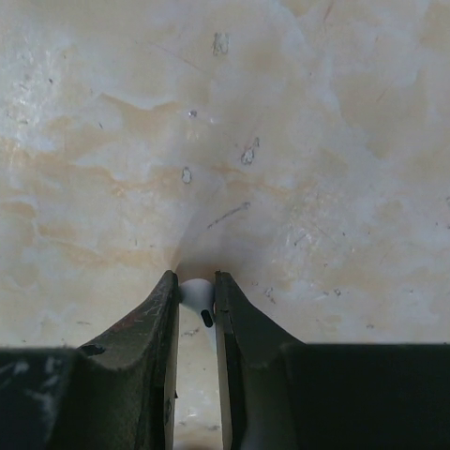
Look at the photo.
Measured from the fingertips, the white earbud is 0.6 centimeters away.
